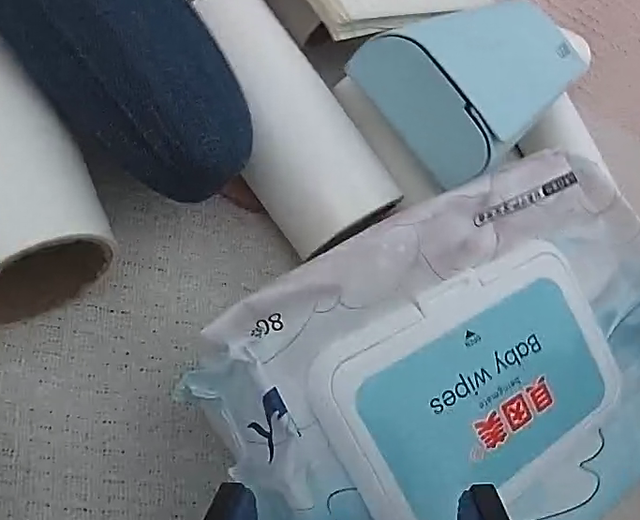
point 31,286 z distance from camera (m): 0.140
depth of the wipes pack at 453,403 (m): 0.133
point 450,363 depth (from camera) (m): 0.136
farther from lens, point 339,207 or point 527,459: point 339,207
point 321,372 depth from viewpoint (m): 0.127
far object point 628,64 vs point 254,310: point 628,64
